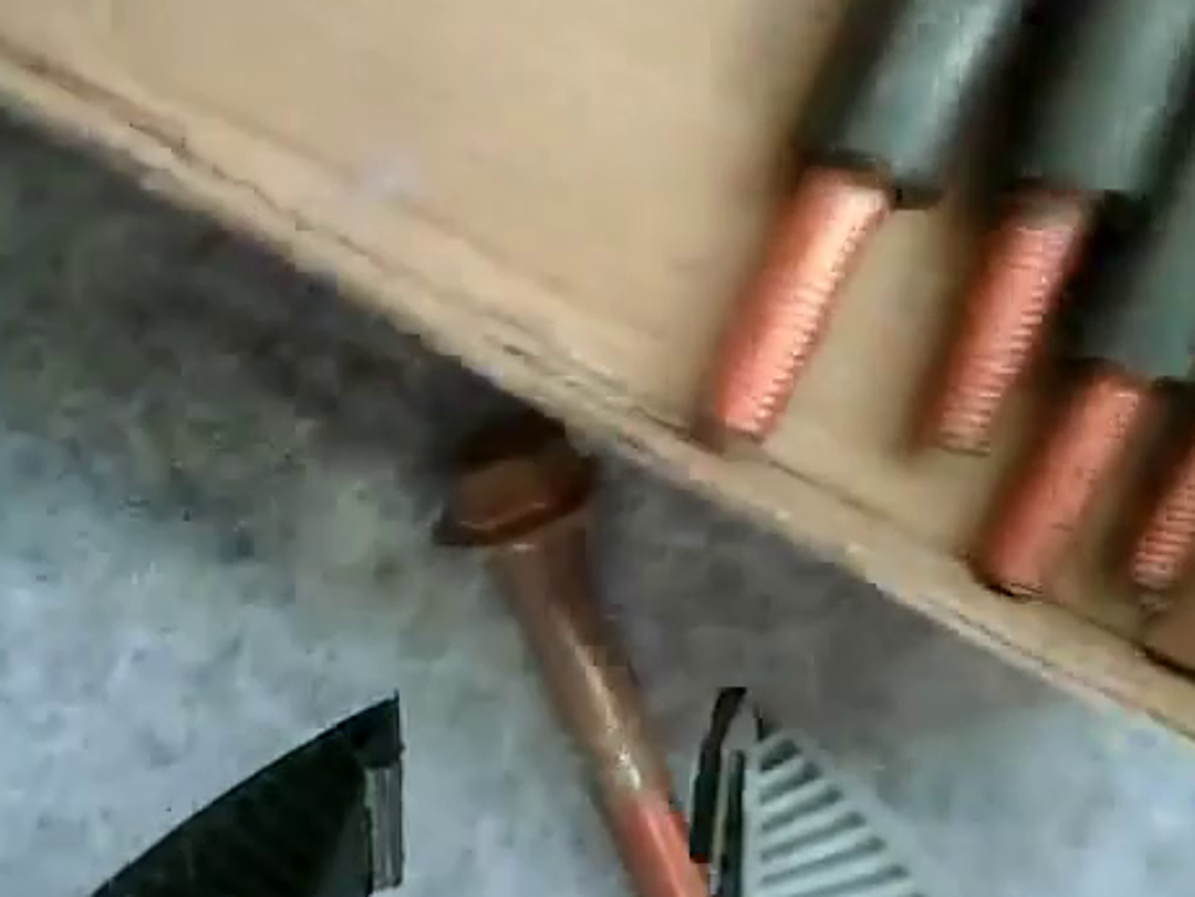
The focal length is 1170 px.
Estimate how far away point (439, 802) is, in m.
0.14
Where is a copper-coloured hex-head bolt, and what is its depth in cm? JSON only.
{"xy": [1040, 239], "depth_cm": 13.0}
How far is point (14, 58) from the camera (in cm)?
12.0
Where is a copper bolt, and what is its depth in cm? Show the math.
Pixel: (838, 206)
Opposite edges: (723, 425), (857, 173)
Apparent size = √((857 − 723)² + (425 − 173)²) = 285 px
Real size ≈ 3.0 cm
Distance = focal length × real size / apparent size = 1170 × 3.0 / 285 = 12.3 cm
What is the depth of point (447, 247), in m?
0.13
